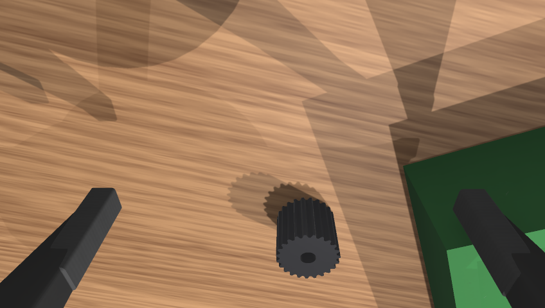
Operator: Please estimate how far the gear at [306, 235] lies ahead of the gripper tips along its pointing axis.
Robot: 10 mm.
